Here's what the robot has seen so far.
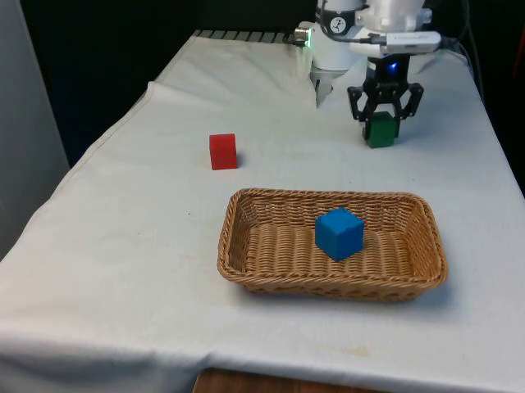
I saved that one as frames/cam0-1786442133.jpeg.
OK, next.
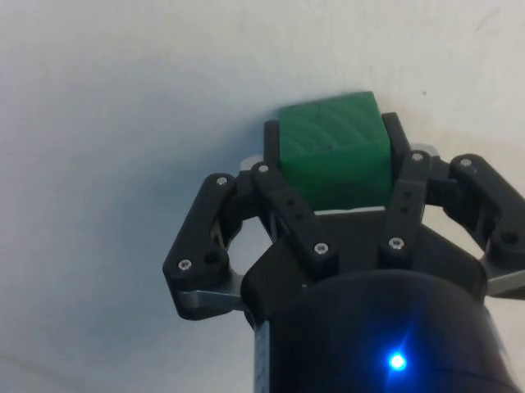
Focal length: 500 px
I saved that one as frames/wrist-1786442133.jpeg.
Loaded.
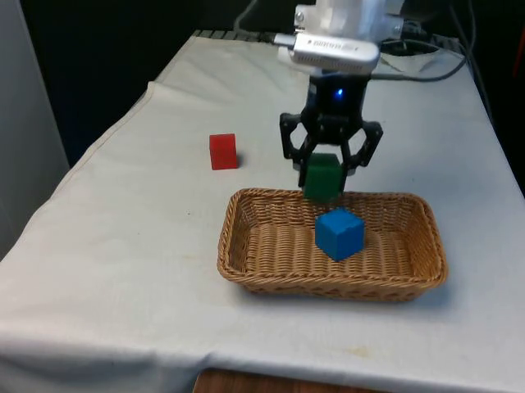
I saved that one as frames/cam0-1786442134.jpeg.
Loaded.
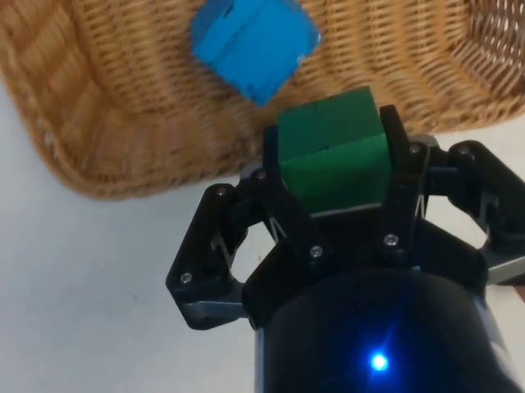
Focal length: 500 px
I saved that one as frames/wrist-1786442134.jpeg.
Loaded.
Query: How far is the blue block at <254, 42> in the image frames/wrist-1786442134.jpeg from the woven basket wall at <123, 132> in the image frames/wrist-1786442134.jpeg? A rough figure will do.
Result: 11 cm.
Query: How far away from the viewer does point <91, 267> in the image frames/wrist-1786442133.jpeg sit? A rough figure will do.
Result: 34 cm.
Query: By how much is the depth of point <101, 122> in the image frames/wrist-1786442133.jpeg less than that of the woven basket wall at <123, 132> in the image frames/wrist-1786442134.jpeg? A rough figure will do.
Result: 5 cm.
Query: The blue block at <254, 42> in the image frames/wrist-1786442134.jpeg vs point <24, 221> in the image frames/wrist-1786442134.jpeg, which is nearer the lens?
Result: The blue block at <254, 42> in the image frames/wrist-1786442134.jpeg.
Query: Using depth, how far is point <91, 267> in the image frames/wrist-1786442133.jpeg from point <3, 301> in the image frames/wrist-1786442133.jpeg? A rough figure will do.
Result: 8 cm.
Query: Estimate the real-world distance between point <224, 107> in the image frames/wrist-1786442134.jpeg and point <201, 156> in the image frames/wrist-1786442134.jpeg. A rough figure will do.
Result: 4 cm.
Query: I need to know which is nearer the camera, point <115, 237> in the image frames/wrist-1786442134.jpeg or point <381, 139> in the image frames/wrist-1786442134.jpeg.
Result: Point <381, 139> in the image frames/wrist-1786442134.jpeg.
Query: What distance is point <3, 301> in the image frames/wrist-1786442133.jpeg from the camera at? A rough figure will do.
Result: 36 cm.
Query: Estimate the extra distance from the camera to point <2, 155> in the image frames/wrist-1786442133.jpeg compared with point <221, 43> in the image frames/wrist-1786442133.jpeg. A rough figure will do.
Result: 4 cm.
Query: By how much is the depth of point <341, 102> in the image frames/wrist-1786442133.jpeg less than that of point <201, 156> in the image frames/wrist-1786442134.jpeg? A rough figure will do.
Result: 5 cm.
